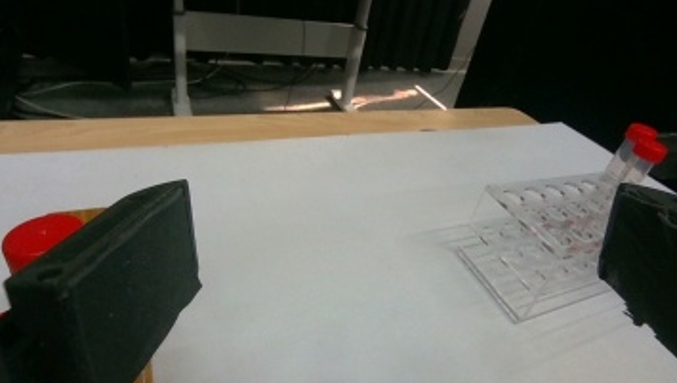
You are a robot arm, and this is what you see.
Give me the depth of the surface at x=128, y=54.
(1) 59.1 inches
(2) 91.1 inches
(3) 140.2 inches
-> (1)
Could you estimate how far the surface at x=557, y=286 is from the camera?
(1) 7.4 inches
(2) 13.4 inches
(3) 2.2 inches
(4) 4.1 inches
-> (2)
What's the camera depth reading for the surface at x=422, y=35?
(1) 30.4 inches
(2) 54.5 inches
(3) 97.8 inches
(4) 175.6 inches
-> (3)
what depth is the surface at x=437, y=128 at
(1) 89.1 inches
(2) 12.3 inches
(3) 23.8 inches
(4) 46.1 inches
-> (3)
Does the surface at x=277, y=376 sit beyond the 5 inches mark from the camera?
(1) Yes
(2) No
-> (1)
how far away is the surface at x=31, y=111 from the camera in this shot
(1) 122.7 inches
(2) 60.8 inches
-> (2)
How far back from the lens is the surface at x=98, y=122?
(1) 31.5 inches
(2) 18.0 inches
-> (2)
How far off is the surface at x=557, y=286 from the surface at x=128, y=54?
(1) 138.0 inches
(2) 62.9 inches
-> (2)
